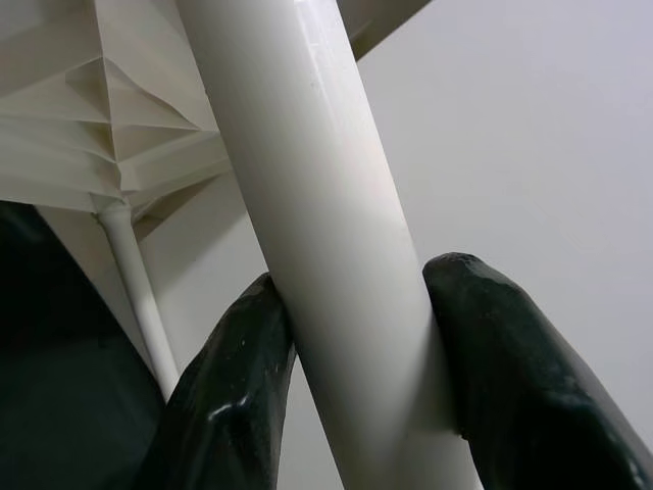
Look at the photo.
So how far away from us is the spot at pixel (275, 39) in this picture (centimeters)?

7.3 cm

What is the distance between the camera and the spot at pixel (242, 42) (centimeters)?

7.4 cm

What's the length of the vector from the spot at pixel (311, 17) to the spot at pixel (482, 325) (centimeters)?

6.1 cm

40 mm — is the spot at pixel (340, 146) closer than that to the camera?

No

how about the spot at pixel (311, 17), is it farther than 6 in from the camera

No

